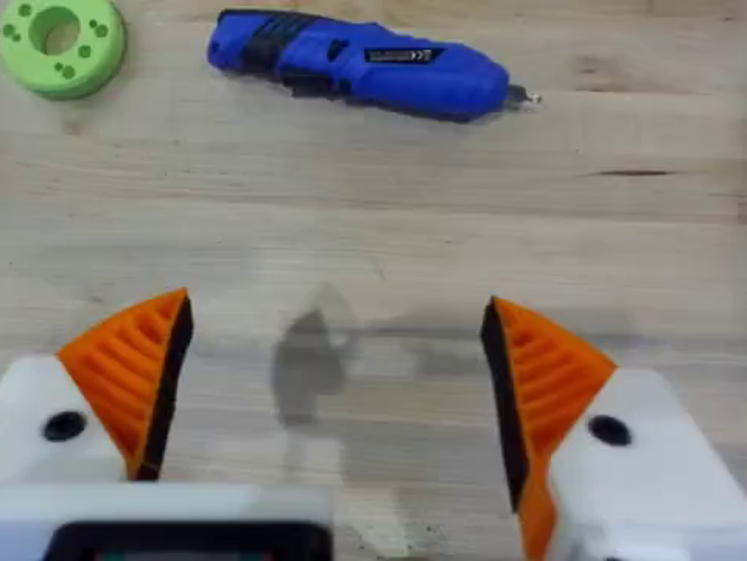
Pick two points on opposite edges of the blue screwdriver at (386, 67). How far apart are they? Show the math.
Physical span ≈ 22.1 cm
Edge pixels: (210, 38), (523, 91)
Span in the image = √((523 − 210)² + (91 − 38)²) = 317 px
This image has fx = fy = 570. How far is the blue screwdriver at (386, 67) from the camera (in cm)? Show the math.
Depth = focal length × physical span / span in the image = 570 × 22.1 / 317 = 39.7 cm
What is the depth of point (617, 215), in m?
0.393
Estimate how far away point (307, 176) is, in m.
0.409
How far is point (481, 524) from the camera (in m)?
0.376
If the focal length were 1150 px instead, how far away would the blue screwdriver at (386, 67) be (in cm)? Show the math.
Depth = focal length × physical span / span in the image = 1150 × 22.1 / 317 = 80.2 cm
